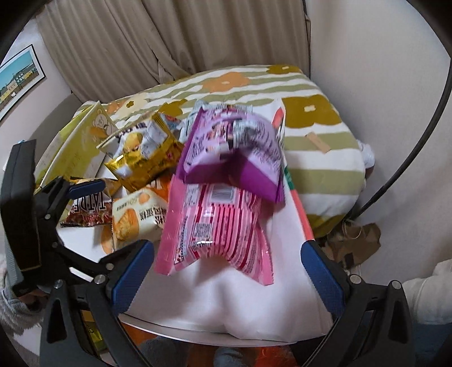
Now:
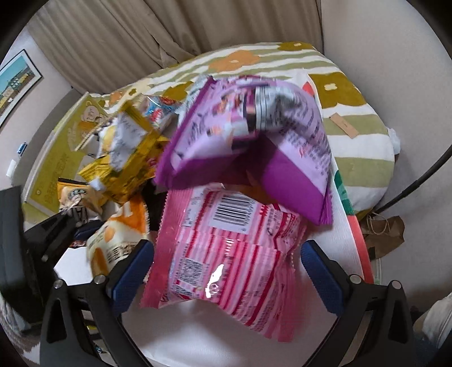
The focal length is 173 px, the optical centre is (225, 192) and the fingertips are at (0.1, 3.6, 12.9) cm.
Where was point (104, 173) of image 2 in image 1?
[133, 161]
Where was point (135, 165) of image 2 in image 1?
[158, 156]
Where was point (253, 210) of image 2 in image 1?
[235, 191]
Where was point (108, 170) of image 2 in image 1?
[137, 158]
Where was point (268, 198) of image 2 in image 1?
[242, 187]
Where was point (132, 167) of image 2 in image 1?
[156, 158]
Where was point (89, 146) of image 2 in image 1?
[109, 146]
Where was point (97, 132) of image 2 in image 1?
[119, 135]
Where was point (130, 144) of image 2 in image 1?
[157, 141]
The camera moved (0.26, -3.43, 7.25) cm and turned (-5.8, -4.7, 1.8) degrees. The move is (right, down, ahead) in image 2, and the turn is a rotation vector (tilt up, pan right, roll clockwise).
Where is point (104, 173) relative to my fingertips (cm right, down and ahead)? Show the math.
In image 1: (133, 161)
Lens distortion: too large to triangulate
Depth ≈ 13.6 cm
Right of the camera ≈ -11.6 cm
Down from the camera ≈ -1.8 cm
Offset = (right, down, depth) − fingertips = (-11.6, -1.8, 13.6) − (0.1, 3.6, 12.9) = (-11.7, -5.4, 0.7) cm
If I closed now, would that point be between the fingertips? no
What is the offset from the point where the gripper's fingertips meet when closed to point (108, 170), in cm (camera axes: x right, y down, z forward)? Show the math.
In image 1: (137, 158)
Lens distortion: too large to triangulate
Depth ≈ 13.6 cm
Right of the camera ≈ -11.1 cm
Down from the camera ≈ -2.1 cm
Offset = (right, down, depth) − fingertips = (-11.1, -2.1, 13.6) − (0.1, 3.6, 12.9) = (-11.2, -5.7, 0.7) cm
If I closed now, would that point be between the fingertips? no
